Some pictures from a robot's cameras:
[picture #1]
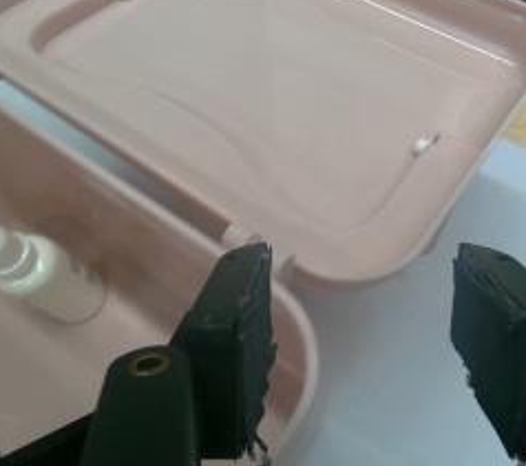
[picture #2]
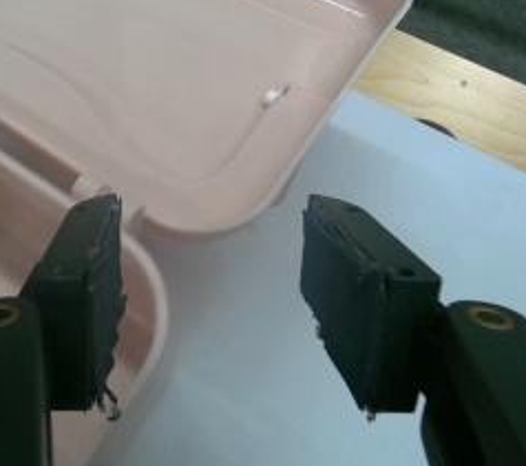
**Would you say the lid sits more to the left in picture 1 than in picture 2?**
No.

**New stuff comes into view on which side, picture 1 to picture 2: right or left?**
Right.

